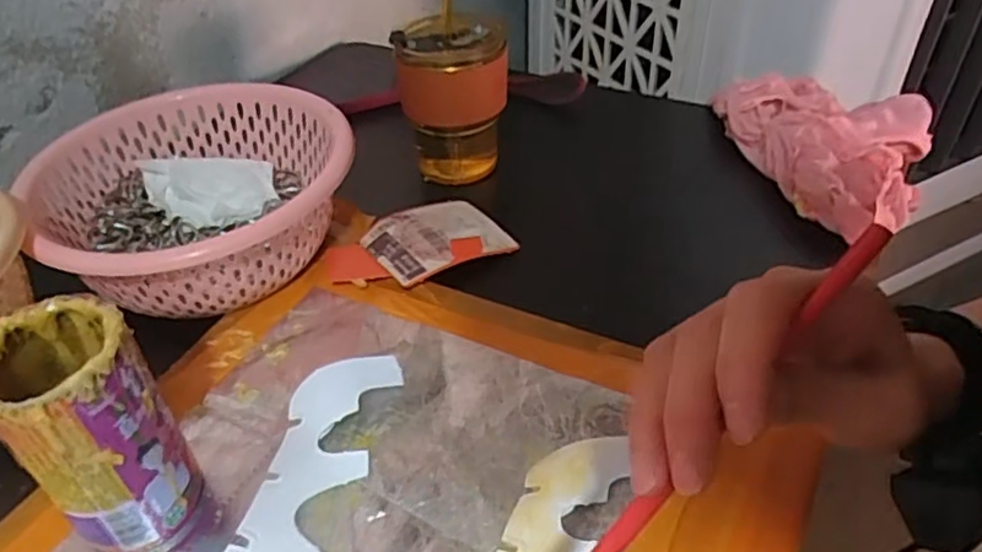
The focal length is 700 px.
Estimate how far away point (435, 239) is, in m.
0.512
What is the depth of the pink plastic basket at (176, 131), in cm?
51.6
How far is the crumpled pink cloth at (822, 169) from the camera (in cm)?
54.7
